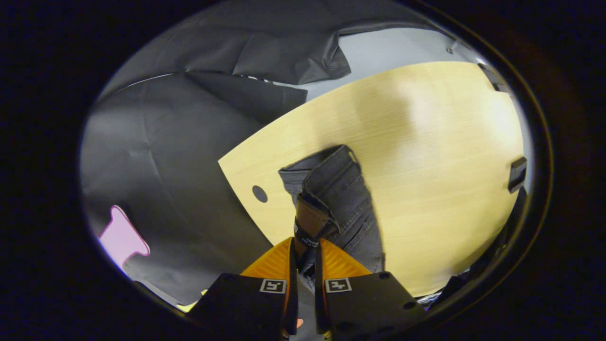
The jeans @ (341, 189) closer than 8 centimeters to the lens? no
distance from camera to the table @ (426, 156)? The range from the camera to the table @ (426, 156) is 16.7 centimeters.
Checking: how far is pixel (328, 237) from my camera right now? The distance from the camera to pixel (328, 237) is 12.5 centimeters.
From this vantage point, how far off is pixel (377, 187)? From where the picture was taken, pixel (377, 187) is about 23.6 centimeters away.
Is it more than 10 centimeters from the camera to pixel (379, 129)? yes
